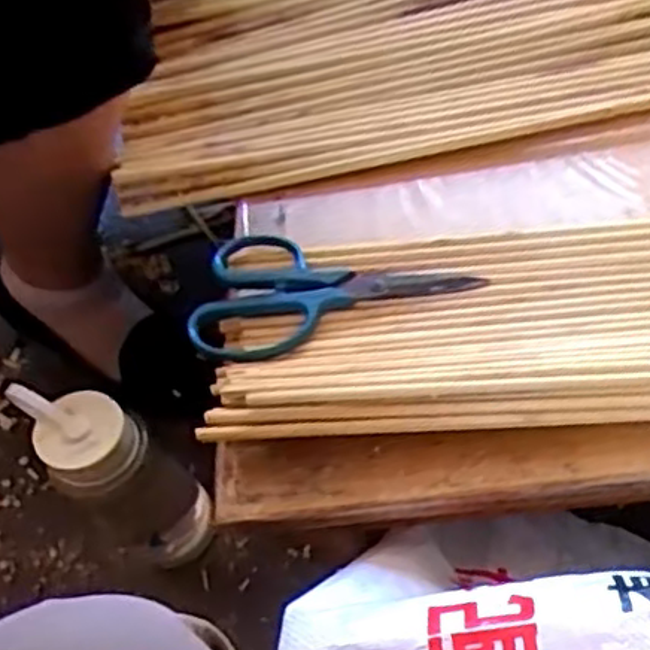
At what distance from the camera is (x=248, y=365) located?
1.803ft

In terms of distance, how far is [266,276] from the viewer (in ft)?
1.90

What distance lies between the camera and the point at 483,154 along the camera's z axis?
629mm

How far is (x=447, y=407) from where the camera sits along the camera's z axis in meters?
0.48

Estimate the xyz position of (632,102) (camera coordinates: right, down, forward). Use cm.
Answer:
(21.9, -15.6, 61.5)

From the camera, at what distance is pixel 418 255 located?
1.860 ft

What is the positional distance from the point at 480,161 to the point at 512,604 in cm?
34.3

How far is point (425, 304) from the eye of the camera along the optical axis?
1.798 ft

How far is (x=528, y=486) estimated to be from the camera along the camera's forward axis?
0.48 m

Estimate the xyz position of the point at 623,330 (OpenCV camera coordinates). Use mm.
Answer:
(178, 2, 497)

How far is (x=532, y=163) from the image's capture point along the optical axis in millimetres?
615

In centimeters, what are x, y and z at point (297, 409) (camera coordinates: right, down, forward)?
(-1.4, 4.9, 50.0)

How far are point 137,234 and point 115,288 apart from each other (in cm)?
17.4

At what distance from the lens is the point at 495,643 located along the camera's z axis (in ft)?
1.23
